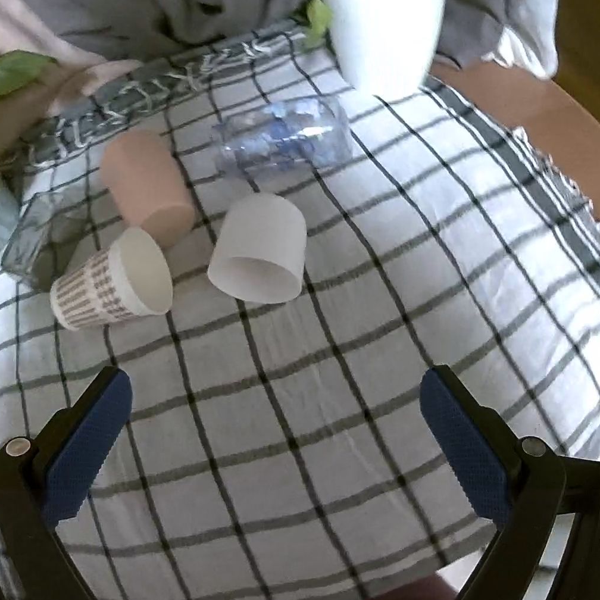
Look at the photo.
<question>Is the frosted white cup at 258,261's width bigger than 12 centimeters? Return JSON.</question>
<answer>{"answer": false}</answer>
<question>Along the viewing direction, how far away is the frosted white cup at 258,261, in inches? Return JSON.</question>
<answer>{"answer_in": 9.3}</answer>
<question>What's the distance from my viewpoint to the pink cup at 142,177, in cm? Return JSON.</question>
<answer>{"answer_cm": 29.9}</answer>
